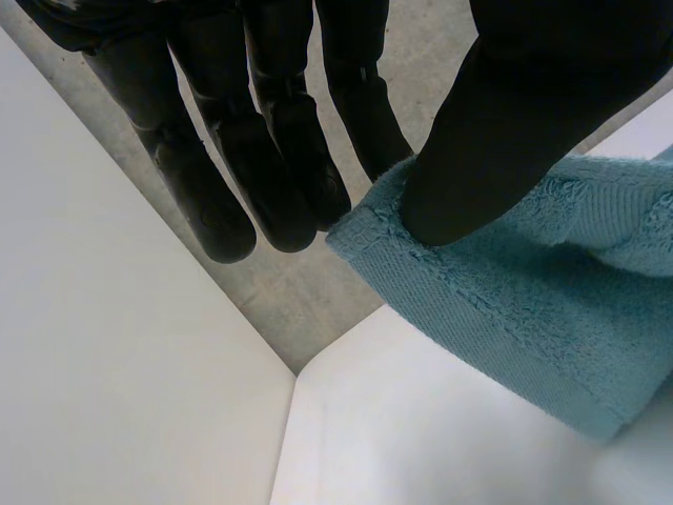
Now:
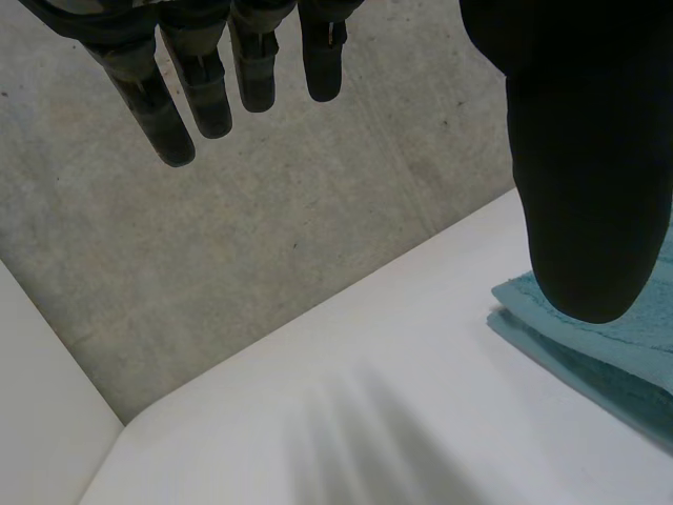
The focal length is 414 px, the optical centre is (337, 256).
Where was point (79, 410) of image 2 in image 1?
[260, 361]
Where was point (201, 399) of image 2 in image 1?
[368, 343]
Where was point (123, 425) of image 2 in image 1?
[295, 375]
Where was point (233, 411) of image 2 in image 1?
[409, 348]
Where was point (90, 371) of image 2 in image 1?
[259, 329]
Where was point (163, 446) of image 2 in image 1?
[346, 386]
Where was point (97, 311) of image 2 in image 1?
[257, 273]
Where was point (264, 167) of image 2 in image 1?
[395, 109]
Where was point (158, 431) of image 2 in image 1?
[334, 375]
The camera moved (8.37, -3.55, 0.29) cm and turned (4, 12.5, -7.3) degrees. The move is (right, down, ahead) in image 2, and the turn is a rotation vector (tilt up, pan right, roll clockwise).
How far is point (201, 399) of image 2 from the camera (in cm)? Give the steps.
In image 1: (368, 343)
Lens distortion: small
Without the rotation = (368, 343) rotated by (-4, -12.5, 7.3) degrees = (264, 372)
Shift in x = 264 - 201 = 63 px
Pixels from centre = 264 - 337 = -73 px
Depth = (focal length * move right - pixels from centre * move ahead) / shift = (414 * 8.37 - (-73) * 0.29) / 63 = (3465.18 - (-21.17)) / 63 = 3486.35 / 63 = 55.3 cm
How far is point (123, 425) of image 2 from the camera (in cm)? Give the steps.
In image 1: (295, 375)
Lens distortion: small
Without the rotation = (295, 375) rotated by (-4, -12.5, 7.3) degrees = (180, 401)
Shift in x = 180 - 123 = 57 px
Pixels from centre = 180 - 337 = -157 px
Depth = (focal length * move right - pixels from centre * move ahead) / shift = (414 * 8.37 - (-157) * 0.29) / 57 = (3465.18 - (-45.53)) / 57 = 3510.71 / 57 = 61.6 cm
